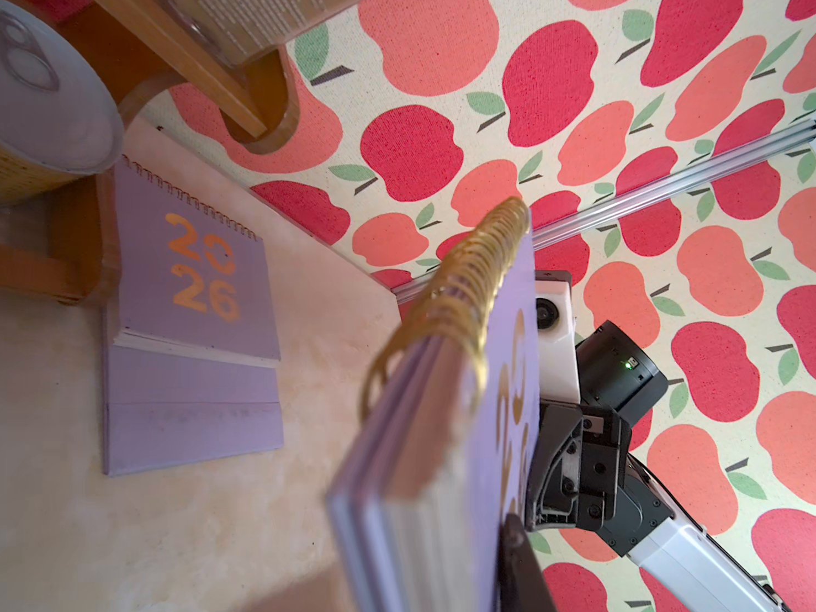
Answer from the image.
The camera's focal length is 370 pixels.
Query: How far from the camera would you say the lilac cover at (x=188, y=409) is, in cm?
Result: 27.6
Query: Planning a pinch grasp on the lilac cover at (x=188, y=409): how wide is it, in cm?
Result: 7.4
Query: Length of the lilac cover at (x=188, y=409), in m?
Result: 0.143
